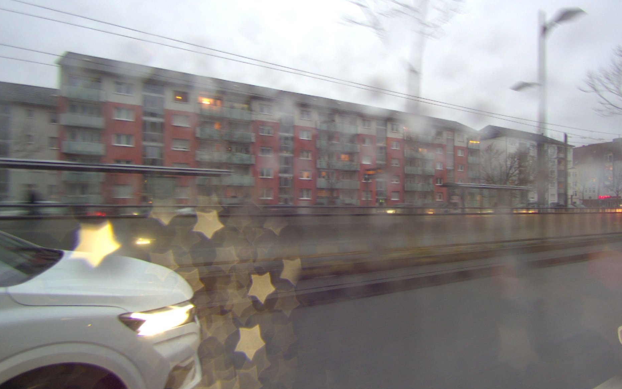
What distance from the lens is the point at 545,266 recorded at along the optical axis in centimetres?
720

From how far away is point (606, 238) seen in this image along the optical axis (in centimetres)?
1061

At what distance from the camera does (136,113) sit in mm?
35696

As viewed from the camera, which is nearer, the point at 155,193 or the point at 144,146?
the point at 155,193

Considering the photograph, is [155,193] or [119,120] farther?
[119,120]

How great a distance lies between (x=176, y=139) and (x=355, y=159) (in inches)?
978

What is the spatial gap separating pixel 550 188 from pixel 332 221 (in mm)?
88722

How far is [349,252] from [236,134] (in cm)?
3682

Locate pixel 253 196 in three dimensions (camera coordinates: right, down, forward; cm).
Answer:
(-724, 17, 4167)

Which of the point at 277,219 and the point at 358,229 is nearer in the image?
the point at 358,229

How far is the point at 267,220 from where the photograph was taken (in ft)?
57.8

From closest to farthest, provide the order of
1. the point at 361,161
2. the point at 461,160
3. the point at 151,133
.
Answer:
the point at 151,133 → the point at 361,161 → the point at 461,160

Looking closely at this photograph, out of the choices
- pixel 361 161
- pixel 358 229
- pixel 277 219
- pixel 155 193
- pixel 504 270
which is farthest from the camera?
pixel 361 161

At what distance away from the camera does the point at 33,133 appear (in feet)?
118

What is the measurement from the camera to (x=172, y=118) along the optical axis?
3758 cm

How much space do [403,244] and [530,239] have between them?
456 cm

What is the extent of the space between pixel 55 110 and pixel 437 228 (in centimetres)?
4414

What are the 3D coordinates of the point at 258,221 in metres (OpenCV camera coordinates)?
(-2.76, 1.34, 17.24)

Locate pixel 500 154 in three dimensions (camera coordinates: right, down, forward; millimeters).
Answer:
(38982, -7940, 67324)

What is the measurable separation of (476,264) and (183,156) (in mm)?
36308

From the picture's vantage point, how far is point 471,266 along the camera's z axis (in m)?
6.53

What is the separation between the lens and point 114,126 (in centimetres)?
3473

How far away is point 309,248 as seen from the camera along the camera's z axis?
233 inches
